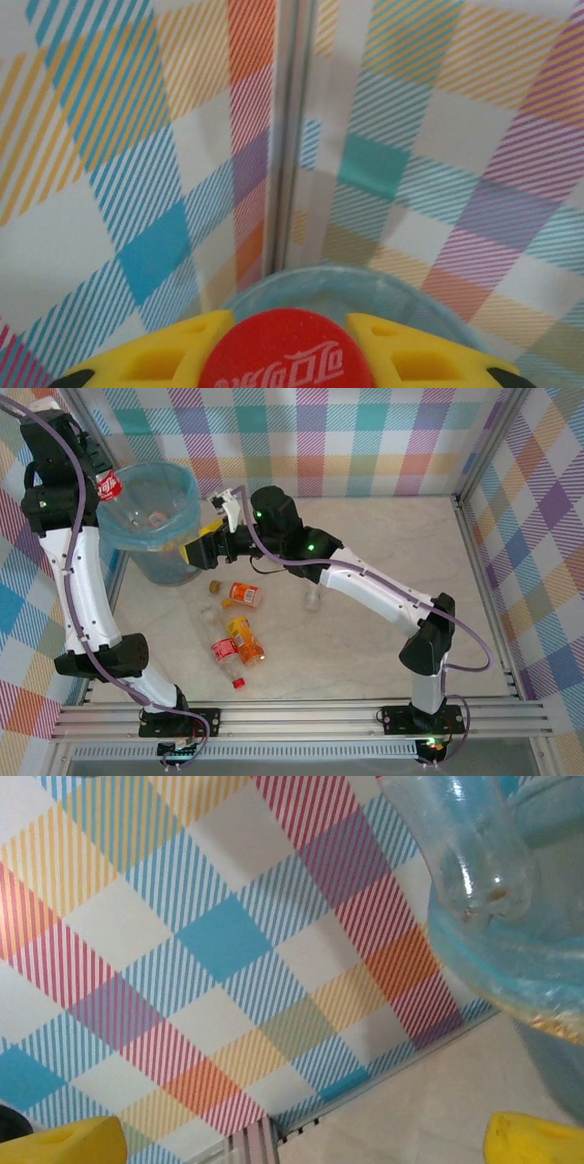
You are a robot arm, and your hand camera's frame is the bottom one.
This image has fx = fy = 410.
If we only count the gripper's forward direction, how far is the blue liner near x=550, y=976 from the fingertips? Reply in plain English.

The remaining forward travel before the fingers are even with the blue liner near x=550, y=976 is 0.161 meters.

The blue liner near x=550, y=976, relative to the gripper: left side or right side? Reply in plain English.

For alignment with the blue liner near x=550, y=976, the direction of travel is right.

